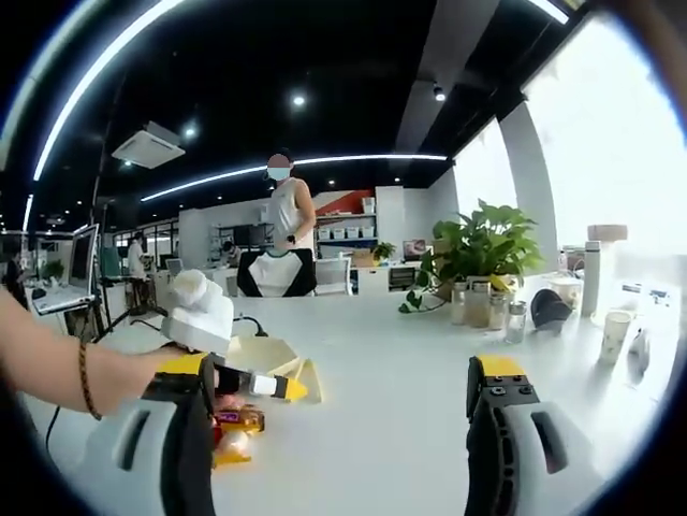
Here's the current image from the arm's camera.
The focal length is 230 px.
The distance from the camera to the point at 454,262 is 0.6 m.
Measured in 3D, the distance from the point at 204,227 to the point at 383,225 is 4.4 m.
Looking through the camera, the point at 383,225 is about 5.0 m away.
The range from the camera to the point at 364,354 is 0.4 m.
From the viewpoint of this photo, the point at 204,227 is 5.0 m away.
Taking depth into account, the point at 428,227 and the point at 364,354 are 5.0 m apart.
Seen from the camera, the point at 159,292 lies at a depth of 3.2 m.
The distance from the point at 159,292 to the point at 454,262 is 4.6 m.
